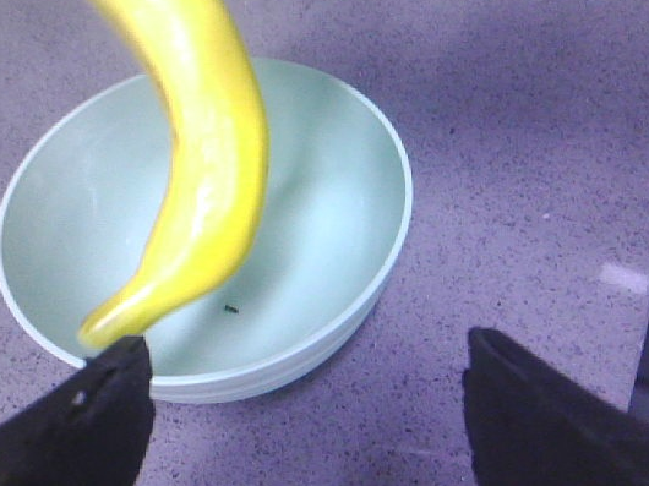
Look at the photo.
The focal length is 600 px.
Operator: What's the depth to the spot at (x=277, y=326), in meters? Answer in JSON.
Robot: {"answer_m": 0.334}
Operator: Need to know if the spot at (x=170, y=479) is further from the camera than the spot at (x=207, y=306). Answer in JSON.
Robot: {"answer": false}
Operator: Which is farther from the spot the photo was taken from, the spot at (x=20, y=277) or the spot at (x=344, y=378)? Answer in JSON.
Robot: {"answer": "spot at (x=344, y=378)"}
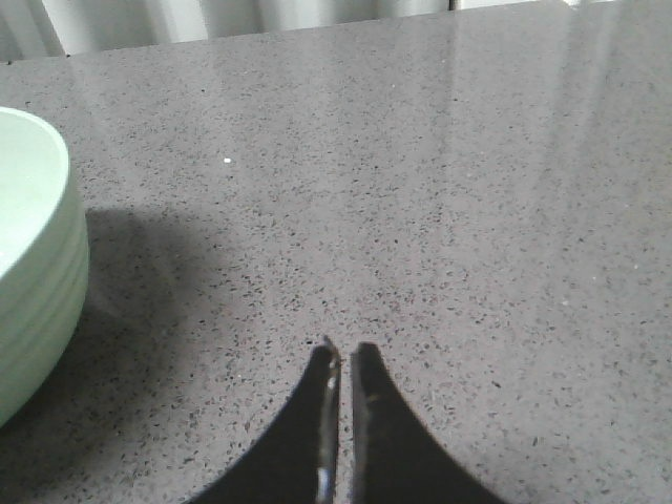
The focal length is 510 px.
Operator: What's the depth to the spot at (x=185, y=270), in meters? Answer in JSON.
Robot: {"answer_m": 0.298}
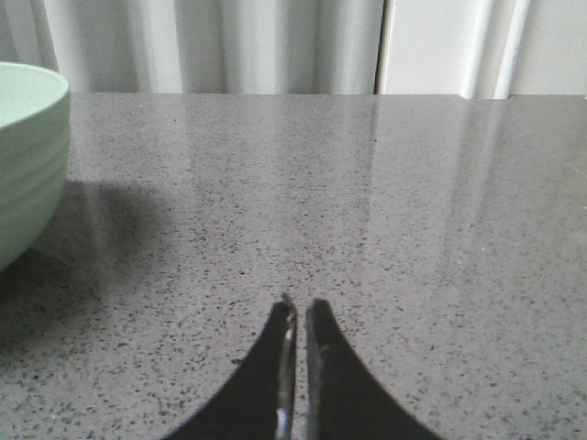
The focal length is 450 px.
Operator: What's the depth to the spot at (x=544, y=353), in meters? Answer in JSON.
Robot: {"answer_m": 0.206}
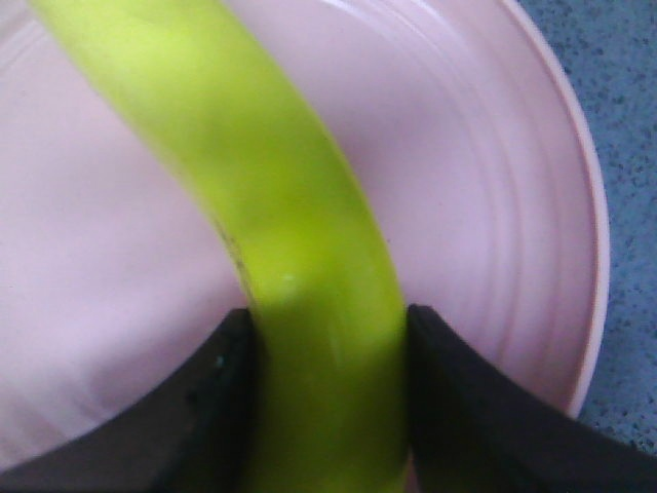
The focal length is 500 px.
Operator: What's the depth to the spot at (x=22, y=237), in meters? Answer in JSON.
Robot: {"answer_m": 0.139}
